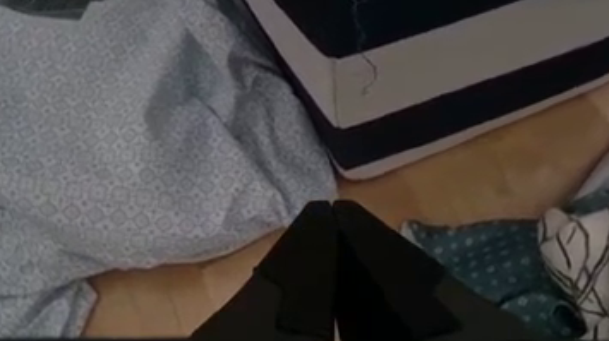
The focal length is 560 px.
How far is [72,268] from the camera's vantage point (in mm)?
291

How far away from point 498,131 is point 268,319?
317mm

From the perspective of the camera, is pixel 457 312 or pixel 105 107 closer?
pixel 457 312

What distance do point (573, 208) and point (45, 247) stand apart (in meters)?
0.261

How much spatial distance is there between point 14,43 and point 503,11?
0.848 ft

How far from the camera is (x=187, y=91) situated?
31.1 cm

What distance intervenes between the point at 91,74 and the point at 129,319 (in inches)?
5.43

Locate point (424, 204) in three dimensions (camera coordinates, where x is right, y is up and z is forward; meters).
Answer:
(0.070, -0.020, 0.334)

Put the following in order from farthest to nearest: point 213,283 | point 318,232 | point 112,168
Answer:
point 213,283 → point 112,168 → point 318,232

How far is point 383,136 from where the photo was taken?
271 mm

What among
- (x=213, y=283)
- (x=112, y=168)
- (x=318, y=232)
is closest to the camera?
(x=318, y=232)

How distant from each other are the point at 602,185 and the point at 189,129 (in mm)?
221

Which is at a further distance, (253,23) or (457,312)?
(253,23)

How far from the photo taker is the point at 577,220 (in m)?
0.233

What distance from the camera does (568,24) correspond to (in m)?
0.224

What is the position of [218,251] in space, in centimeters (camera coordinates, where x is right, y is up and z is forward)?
(-4.5, -4.2, 29.4)

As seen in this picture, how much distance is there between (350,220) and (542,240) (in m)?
0.174

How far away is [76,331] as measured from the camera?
0.299 metres

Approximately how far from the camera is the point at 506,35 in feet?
0.688

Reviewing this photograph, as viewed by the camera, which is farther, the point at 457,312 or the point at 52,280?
the point at 52,280

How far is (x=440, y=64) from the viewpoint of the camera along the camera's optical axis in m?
0.212

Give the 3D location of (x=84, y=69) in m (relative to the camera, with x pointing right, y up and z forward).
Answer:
(-0.123, 0.057, 0.302)

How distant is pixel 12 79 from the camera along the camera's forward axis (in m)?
0.288
